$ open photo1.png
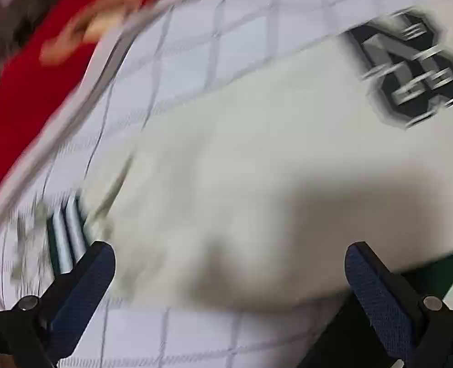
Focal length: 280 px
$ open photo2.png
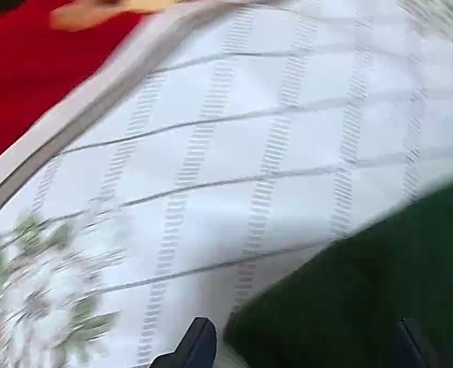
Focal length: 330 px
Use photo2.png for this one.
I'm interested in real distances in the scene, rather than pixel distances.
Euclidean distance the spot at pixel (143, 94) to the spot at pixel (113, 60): 0.048 m
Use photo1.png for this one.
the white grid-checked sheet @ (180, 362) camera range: 0.169 m
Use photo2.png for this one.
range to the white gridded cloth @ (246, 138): 0.217 m
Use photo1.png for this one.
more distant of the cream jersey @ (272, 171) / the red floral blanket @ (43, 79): the red floral blanket
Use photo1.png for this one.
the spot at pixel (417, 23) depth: 0.168 m
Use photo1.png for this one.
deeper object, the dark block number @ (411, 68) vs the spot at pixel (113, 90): the spot at pixel (113, 90)
